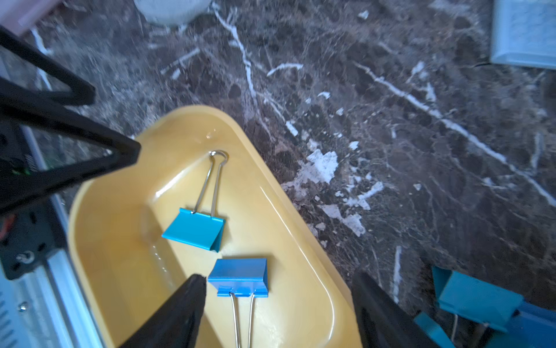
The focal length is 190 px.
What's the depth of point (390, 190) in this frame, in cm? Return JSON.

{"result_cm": 19.4}

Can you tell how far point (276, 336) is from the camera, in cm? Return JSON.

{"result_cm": 18.5}

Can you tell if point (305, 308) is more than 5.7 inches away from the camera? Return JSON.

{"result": true}

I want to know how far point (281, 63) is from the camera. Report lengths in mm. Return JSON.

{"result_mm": 227}

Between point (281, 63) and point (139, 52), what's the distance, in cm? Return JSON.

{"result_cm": 18.7}

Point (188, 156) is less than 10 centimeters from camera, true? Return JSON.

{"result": false}

